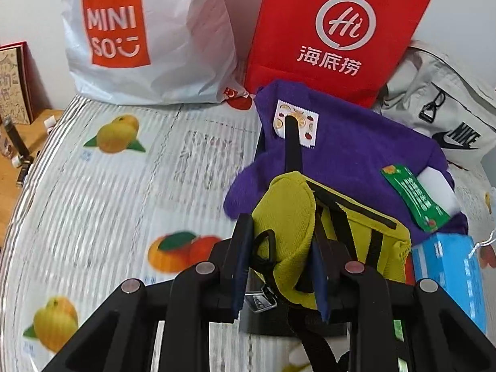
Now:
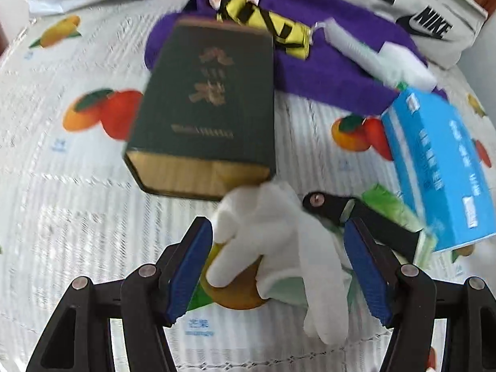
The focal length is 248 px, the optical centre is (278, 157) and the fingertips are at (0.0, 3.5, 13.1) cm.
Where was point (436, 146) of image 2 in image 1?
[449, 286]
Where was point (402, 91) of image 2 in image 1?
[432, 235]
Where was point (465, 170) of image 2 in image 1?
[467, 299]
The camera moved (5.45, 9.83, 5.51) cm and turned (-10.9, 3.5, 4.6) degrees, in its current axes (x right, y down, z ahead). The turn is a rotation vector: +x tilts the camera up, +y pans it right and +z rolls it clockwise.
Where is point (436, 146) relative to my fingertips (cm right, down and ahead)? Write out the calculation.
Same point in image 1: (449, 286)
Lens distortion: too large to triangulate
Depth by eye ≈ 18.0 cm
Right of the camera ≈ 13.5 cm
Down from the camera ≈ -0.9 cm
Offset = (right, down, depth) - fingertips = (13.5, -0.9, 18.0) - (0.0, 3.5, 13.1) = (13.5, -4.4, 4.9) cm
If I closed now, would that point be between the fingertips? no
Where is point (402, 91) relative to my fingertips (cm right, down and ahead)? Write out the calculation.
Same point in image 1: (432, 235)
Lens distortion: too large to triangulate
Depth by eye ≈ 21.9 cm
Right of the camera ≈ 12.4 cm
Down from the camera ≈ -6.6 cm
Offset = (right, down, depth) - fingertips = (12.4, -6.6, 21.9) - (0.0, 3.5, 13.1) = (12.4, -10.1, 8.8) cm
If I closed now, would that point be between the fingertips? no
